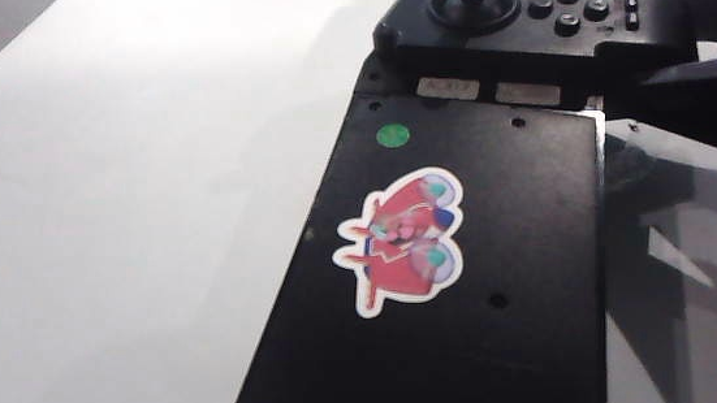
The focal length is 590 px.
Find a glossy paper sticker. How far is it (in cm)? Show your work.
Position in the image: (404, 256)
Endpoints: (350, 269), (462, 216)
Span in pixels = sqrt((462 - 350)^2 + (269 - 216)^2) = 124 px
Physical span ≈ 3.4 cm
Depth = focal length * physical span / span in pixels = 590 * 3.4 / 124 = 16.2 cm
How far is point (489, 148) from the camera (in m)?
0.177
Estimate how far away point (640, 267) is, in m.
0.197
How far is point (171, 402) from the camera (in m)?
0.156
